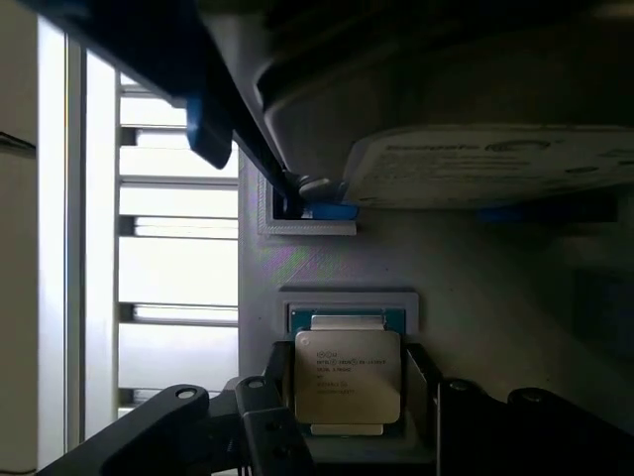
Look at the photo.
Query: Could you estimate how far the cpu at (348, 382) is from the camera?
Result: It's 13.7 cm away.
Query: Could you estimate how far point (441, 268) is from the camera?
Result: It's 16.5 cm away.
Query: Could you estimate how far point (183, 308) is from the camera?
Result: It's 17.5 cm away.
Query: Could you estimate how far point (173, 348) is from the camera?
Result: It's 17.4 cm away.
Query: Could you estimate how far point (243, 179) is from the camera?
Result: It's 16.6 cm away.
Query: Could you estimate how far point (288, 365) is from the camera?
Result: It's 13.0 cm away.
